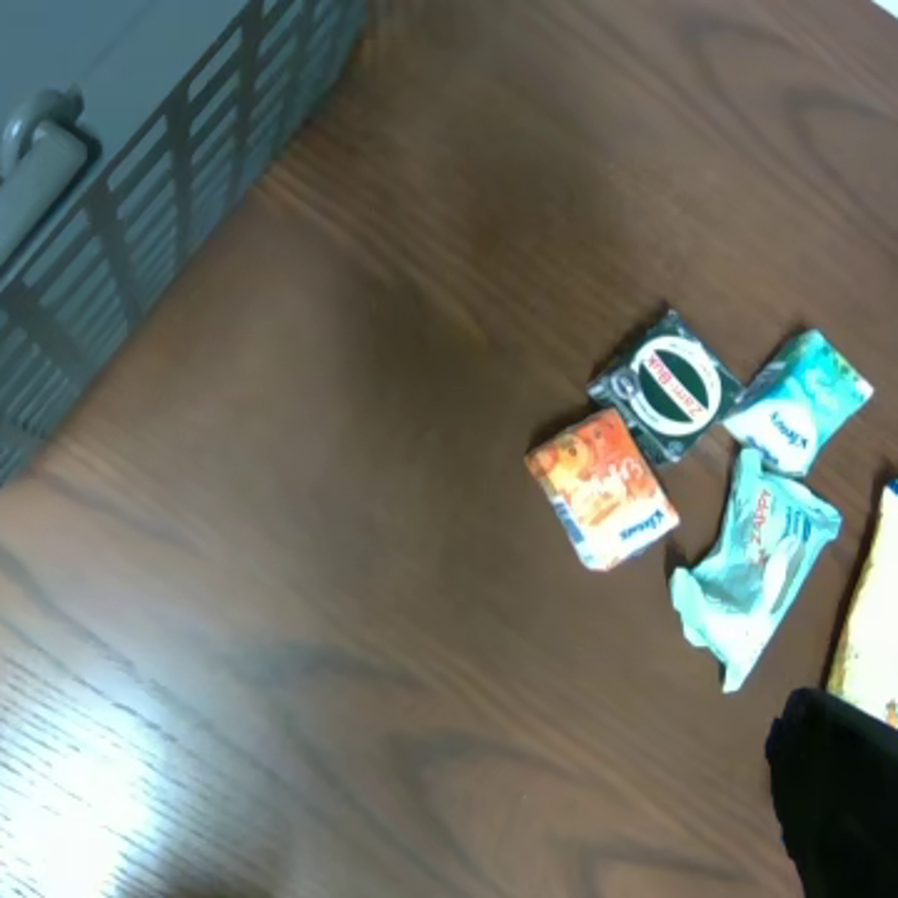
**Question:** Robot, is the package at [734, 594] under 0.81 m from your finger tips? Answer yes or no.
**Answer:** Yes.

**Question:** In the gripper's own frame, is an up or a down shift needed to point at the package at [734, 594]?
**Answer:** Down.

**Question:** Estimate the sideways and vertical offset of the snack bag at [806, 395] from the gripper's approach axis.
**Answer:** Right 0.243 m, down 0.099 m.

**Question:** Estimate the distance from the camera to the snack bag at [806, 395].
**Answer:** ~0.451 m.

